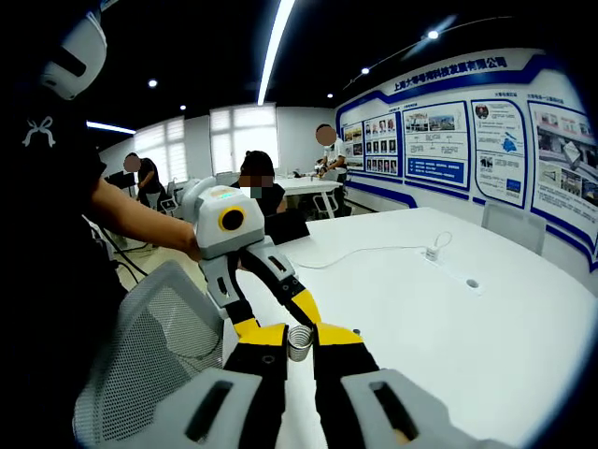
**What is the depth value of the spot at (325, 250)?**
0.64 m

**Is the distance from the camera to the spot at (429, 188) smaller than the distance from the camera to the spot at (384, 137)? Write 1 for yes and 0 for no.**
1

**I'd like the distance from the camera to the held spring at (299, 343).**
0.11 m

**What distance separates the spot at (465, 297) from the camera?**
0.33 m

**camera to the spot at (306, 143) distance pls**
4.41 m

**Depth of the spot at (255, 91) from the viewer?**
3.48 m

